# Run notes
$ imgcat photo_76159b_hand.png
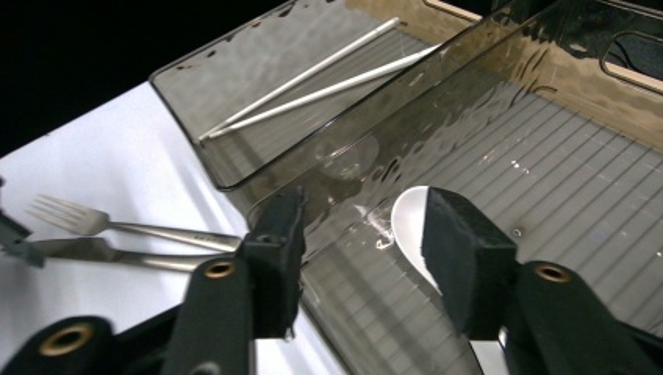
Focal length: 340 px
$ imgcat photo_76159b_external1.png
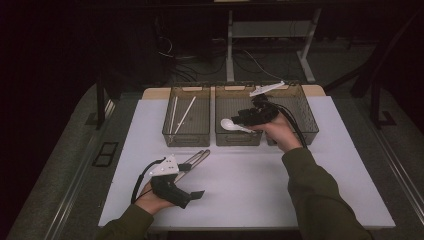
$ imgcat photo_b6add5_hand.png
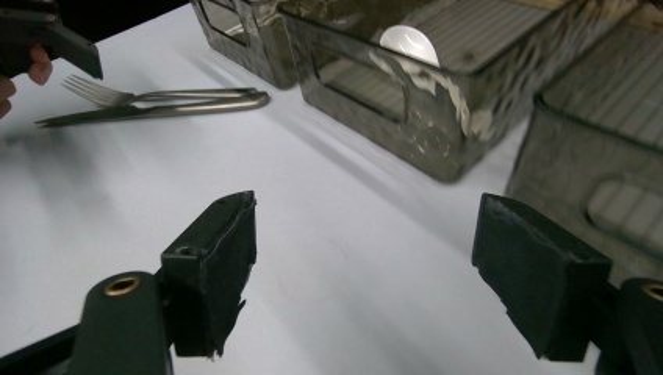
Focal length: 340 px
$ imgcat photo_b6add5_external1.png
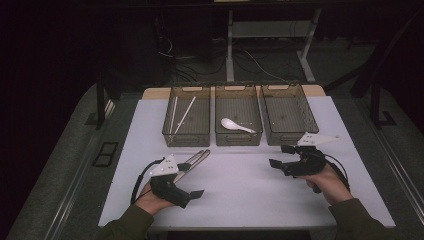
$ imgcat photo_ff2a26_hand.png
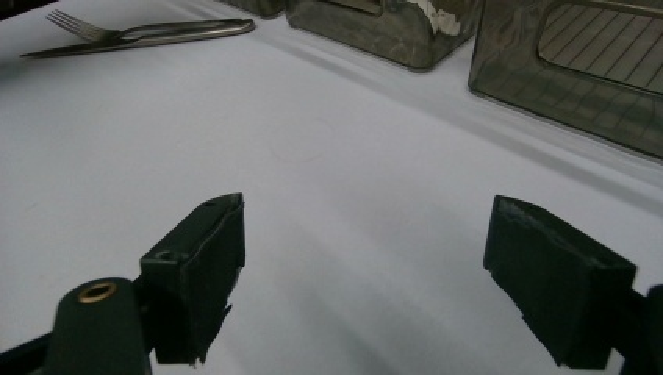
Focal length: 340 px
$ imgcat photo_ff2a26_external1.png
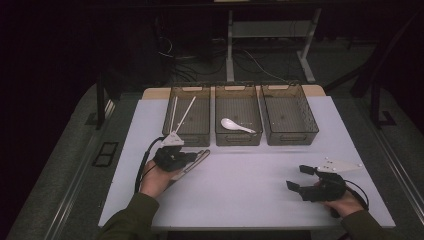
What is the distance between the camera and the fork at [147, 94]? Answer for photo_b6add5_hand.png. Approx. 32.6 cm.
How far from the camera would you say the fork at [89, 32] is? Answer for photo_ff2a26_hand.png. Approx. 35.0 cm.
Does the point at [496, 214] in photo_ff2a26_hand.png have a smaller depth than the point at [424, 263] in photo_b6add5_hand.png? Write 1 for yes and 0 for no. 1
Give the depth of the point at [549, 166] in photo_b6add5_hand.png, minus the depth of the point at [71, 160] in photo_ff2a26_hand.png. -8.0 cm.
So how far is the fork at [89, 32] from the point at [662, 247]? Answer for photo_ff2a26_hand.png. Approx. 47.3 cm.
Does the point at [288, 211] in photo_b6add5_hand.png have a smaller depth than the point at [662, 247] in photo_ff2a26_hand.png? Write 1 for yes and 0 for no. 0
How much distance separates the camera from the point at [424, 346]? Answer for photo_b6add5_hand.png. Approx. 15.0 cm.
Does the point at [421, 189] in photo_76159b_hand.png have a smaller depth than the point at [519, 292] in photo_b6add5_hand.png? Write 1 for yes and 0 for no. 0
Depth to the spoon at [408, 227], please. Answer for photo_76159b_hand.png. Approx. 21.5 cm.
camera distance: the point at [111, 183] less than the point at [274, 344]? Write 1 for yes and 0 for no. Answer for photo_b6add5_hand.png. 0
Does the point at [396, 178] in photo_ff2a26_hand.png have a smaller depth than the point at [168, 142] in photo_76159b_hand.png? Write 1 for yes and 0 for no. 1
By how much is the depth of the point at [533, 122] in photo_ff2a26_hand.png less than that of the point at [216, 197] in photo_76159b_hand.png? 10.2 cm.
